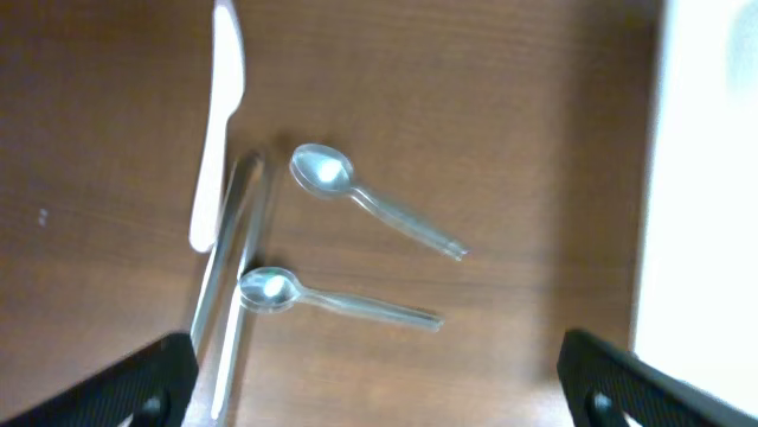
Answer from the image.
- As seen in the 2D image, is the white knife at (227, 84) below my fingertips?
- No.
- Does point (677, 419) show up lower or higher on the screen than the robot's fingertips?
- Point (677, 419) is lower in the photo.
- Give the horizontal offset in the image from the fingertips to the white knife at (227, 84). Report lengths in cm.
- About 11.1 cm to the left.
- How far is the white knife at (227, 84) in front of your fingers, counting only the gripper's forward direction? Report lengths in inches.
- 8.7 in.
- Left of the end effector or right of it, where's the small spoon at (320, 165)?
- I'm going with left.
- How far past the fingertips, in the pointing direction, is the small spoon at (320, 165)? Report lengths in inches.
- About 7.4 in, forward only.
